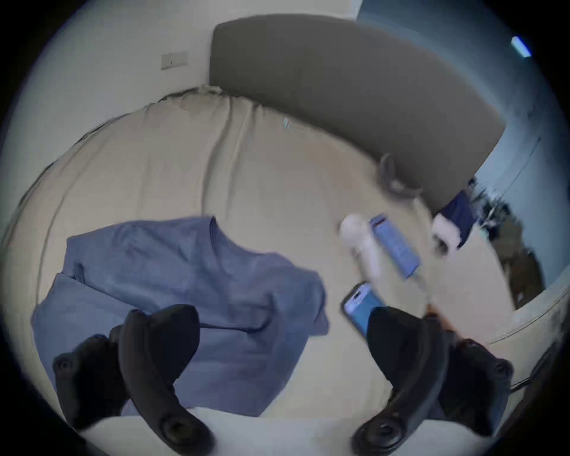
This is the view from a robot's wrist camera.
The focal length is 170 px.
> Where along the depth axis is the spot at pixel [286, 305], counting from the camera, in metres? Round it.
0.22 metres
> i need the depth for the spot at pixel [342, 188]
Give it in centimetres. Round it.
41 centimetres
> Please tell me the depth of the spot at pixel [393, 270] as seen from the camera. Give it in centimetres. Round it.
32 centimetres
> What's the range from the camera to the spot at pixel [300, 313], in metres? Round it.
0.22 metres
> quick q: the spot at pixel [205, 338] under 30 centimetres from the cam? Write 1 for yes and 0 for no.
1
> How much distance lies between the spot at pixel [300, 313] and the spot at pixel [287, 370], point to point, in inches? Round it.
3 inches
